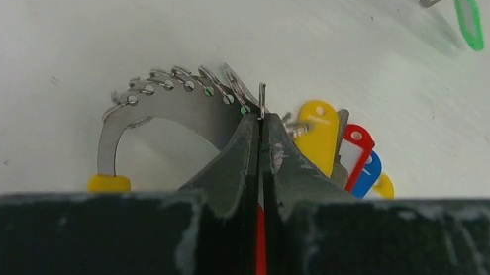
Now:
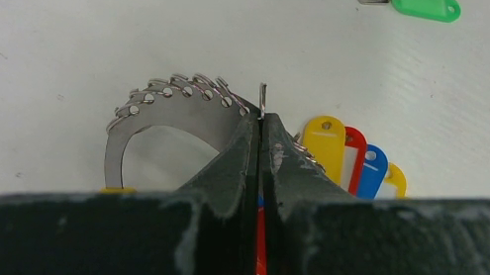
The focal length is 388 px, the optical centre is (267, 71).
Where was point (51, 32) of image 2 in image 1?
[48, 4]
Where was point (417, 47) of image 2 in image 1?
[425, 66]
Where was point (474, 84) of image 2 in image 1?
[473, 110]
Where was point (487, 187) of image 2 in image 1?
hidden
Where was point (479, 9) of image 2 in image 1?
[489, 33]
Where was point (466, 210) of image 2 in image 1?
on the gripper
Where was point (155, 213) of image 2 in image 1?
on the gripper
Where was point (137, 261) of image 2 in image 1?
on the gripper
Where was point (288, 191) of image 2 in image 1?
on the gripper
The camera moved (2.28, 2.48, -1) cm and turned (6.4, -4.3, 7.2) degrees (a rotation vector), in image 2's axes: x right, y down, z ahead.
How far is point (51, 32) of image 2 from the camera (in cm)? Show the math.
In image 1: (48, 4)
Lens distortion: small
Without the rotation = (48, 4) rotated by (-6.4, 4.3, -7.2) degrees = (83, 74)
Disparity in y = 74 - 32 = 42 px
Pixels from centre = 74 - 71 = 3 px
Depth = (focal length * move down - pixels from centre * move ahead) / disparity = (388 * 2.48 - 3 * (-1)) / 42 = (962.24 - (-3)) / 42 = 965.24 / 42 = 23.0 cm
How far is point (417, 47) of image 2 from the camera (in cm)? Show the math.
In image 1: (425, 66)
Lens distortion: small
Without the rotation = (425, 66) rotated by (-6.4, 4.3, -7.2) degrees = (461, 88)
Disparity in x = 461 - 417 = 44 px
Pixels from centre = 461 - 267 = 194 px
Depth = (focal length * move right - pixels from centre * move ahead) / disparity = (388 * 2.28 - 194 * (-1)) / 44 = (884.64 - (-194)) / 44 = 1078.64 / 44 = 24.5 cm
